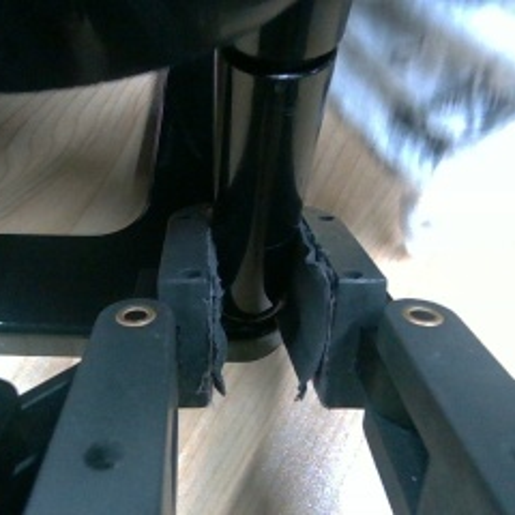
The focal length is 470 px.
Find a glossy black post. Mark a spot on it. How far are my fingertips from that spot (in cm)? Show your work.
Where the fingertips would meet: at (261, 284), depth ≈ 11.2 cm
Glossy black post: at (273, 69), depth ≈ 6.1 cm
Ahead = object depth − fingertip depth = 6.1 − 11.2 = -5.1 cm
Right of the fingertips ≈ -0.3 cm
Down from the fingertips ≈ -3.1 cm
Total distance = √(ahead² + right² + down²) = √((-5.1)² + (-0.3)² + (-3.1)²) = 6.0 cm
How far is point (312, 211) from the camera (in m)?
0.101
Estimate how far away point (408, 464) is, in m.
0.064
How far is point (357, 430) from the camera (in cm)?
10.9
